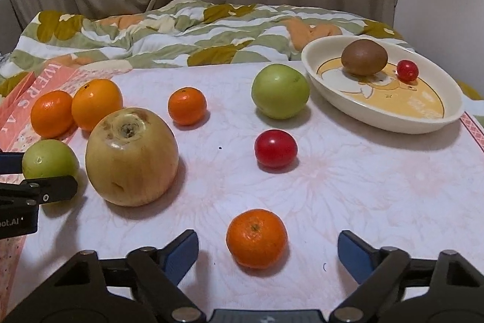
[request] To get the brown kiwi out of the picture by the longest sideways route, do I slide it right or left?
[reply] left
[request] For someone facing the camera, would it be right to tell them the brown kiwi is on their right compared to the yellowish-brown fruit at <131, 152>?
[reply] no
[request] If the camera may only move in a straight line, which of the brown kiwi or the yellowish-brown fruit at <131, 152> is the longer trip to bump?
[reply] the brown kiwi
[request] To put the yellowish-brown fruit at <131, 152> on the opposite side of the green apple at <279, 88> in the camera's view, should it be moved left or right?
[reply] right
